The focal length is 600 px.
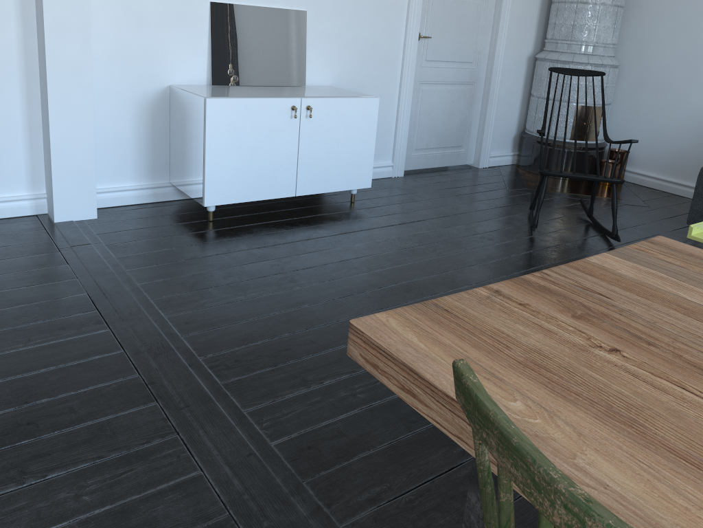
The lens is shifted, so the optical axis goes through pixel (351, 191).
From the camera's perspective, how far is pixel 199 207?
3.79 meters

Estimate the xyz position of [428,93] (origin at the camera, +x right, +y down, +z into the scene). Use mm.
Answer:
(638, -816, 5040)

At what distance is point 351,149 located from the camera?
3935mm

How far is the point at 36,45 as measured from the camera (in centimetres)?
321

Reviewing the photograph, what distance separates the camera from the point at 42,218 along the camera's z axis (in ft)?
11.0

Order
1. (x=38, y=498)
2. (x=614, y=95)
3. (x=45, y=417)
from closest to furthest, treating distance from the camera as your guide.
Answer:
(x=38, y=498)
(x=45, y=417)
(x=614, y=95)

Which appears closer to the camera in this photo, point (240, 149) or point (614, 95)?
point (240, 149)

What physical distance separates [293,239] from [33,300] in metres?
1.35

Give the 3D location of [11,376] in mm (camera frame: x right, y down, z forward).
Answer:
(-1100, 596, 1954)

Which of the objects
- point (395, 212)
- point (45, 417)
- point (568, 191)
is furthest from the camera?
point (568, 191)

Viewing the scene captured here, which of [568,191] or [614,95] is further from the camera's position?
[614,95]

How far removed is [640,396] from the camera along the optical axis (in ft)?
2.80

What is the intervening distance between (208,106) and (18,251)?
1176mm

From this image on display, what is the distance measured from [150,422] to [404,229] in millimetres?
2171

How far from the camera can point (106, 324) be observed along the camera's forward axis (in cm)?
232

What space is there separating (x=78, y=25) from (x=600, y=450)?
3.16 meters

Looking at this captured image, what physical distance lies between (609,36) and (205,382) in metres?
4.58

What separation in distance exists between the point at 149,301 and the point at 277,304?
1.75ft

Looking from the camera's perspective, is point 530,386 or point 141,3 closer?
point 530,386

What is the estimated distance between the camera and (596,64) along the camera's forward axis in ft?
16.9

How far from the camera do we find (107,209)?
3610 millimetres

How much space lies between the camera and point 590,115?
5271 millimetres

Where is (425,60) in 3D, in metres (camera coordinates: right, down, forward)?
(0.60, -1.07, 4.94)
